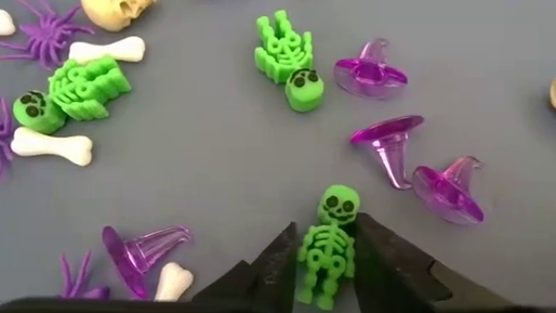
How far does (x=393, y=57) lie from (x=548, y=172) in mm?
63

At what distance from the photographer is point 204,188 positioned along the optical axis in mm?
112

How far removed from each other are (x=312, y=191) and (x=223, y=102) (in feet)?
0.139

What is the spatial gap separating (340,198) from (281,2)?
0.247 ft

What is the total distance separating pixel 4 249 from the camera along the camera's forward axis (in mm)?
108

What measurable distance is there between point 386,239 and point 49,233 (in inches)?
4.00

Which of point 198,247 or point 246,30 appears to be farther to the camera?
point 246,30

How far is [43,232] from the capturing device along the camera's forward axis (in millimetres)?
109

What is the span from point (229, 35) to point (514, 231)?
11.4cm

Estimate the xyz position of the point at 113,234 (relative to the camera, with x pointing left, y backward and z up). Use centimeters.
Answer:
(4.9, -10.3, -2.3)

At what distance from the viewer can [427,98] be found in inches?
4.69

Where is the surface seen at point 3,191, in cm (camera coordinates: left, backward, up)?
(8.9, -11.3, -1.1)

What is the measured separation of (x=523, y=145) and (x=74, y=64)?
0.150 m

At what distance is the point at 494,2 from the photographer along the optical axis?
0.129 meters

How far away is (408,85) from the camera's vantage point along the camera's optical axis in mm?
121

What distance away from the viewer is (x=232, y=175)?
113 mm

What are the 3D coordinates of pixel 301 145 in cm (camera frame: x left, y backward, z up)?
(-0.8, -11.5, 0.3)

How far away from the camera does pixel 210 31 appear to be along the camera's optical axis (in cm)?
12.8

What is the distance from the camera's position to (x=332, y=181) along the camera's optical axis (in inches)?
4.42
